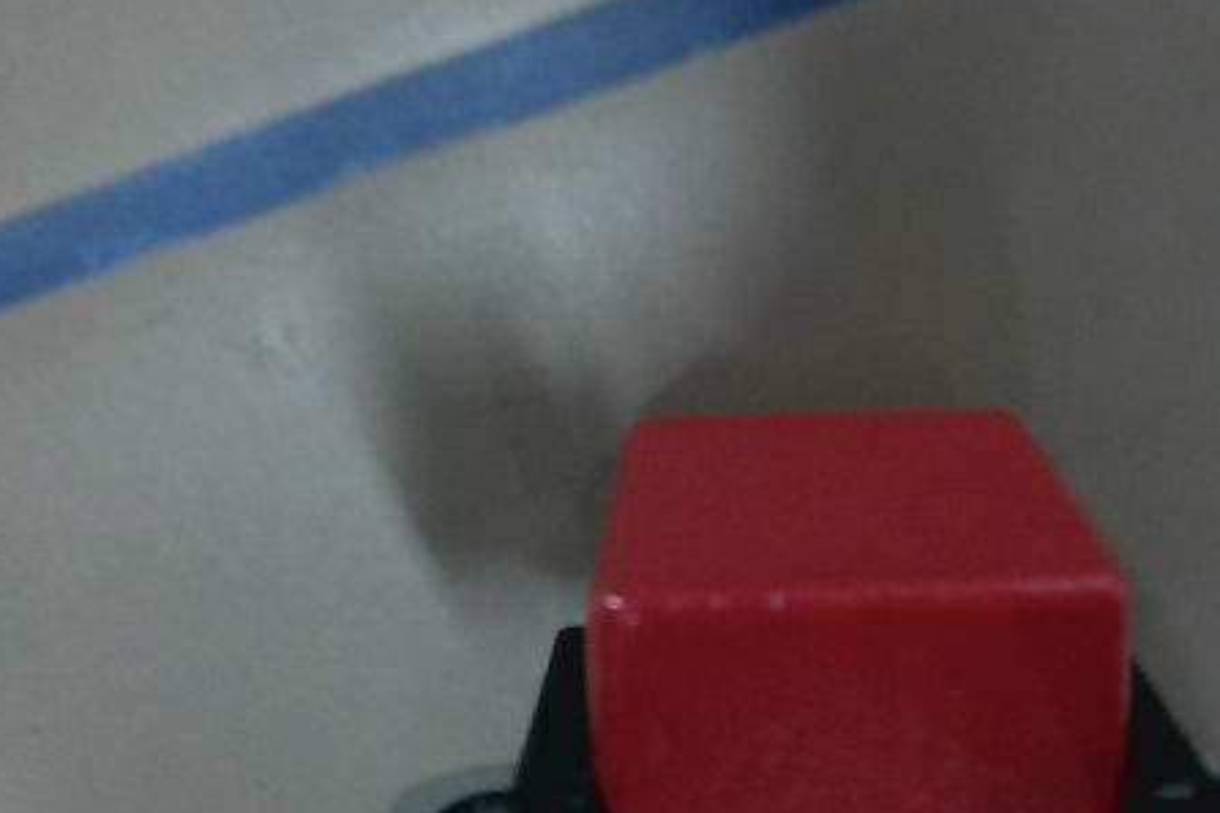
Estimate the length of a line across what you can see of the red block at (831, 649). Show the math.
Physical span ≈ 4.8 cm
Endpoints: (590, 649), (1125, 649)
Span in the image = 1125 - 590 = 535 px
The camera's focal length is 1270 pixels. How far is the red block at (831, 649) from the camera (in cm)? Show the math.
Distance from the camera = focal length × physical span / span in the image = 1270 × 4.8 / 535 = 11.4 cm
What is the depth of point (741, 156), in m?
0.156
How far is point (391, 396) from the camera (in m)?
0.161
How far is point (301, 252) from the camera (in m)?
0.157
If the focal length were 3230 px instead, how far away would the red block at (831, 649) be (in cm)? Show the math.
Distance from the camera = focal length × physical span / span in the image = 3230 × 4.8 / 535 = 29.0 cm
